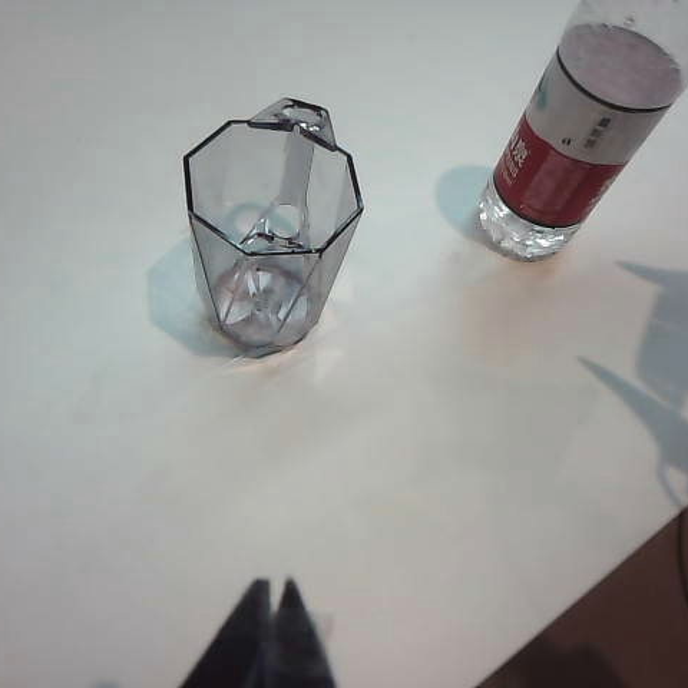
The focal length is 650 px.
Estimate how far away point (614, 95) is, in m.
0.315
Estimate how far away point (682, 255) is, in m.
0.452
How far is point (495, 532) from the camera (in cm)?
33.7
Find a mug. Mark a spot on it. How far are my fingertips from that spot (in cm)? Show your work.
Where the fingertips would meet: pixel (274, 606), depth ≈ 9.5 cm
Mug: pixel (271, 230), depth ≈ 37.7 cm
Forward = object depth − fingertip depth = 37.7 − 9.5 = 28.2 cm
Right of the fingertips ≈ -2.9 cm
Down from the fingertips ≈ -10.5 cm
Straight-line distance = √(forward² + right² + down²) = √(28.2² + (-2.9)² + (-10.5)²) = 30.2 cm
